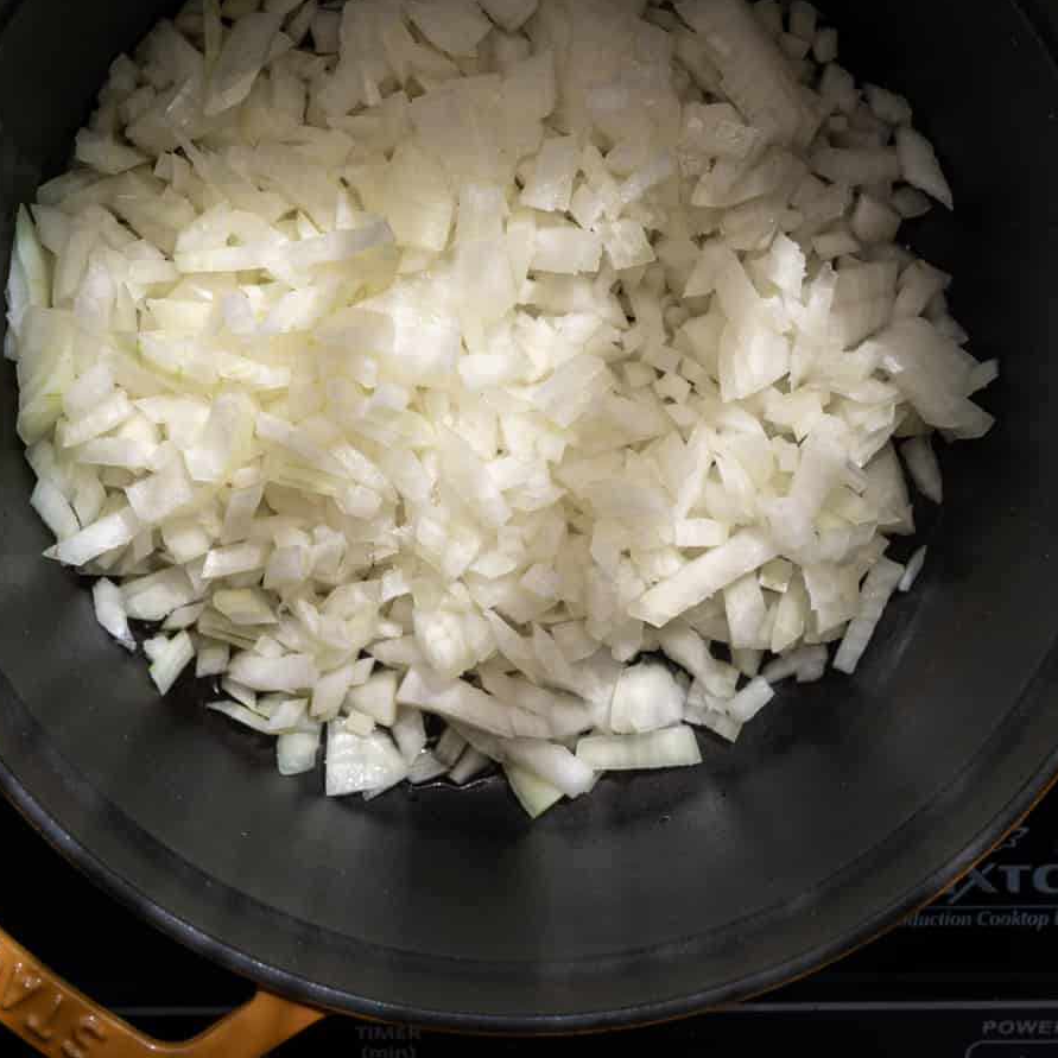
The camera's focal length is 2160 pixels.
The pile of diced onion at pixel (485, 343) lies at roughly 0.476 m from the camera.
The estimated depth of point (862, 200) from the camera is 0.495 m.
From where the picture was taken, point (24, 223) is about 0.481 m away.
